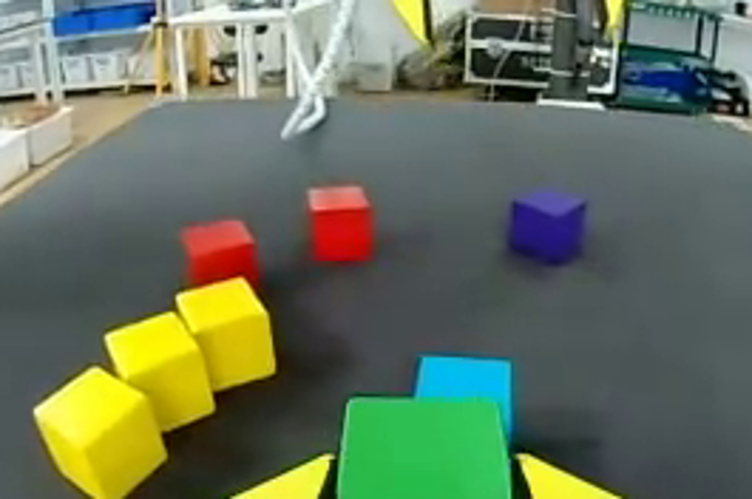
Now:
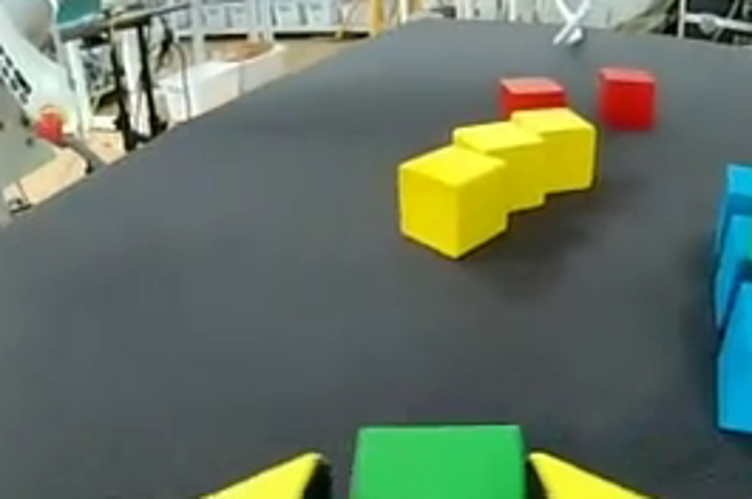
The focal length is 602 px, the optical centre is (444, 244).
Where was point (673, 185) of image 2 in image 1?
[383, 353]
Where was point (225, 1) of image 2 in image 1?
[15, 60]
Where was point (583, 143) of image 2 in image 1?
[258, 331]
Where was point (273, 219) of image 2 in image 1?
out of view
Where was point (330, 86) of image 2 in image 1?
[40, 223]
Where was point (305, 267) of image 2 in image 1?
out of view
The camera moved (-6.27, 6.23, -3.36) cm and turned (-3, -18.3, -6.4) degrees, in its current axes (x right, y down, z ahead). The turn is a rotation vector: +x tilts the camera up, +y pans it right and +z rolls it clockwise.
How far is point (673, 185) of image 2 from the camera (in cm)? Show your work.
Match in image 1: (383, 353)
Lens distortion: too large to triangulate
Depth by eye ≈ 27.8 cm
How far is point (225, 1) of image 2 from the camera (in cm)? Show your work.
Match in image 1: (15, 60)
Lens distortion: too large to triangulate
Depth by eye ≈ 459.2 cm
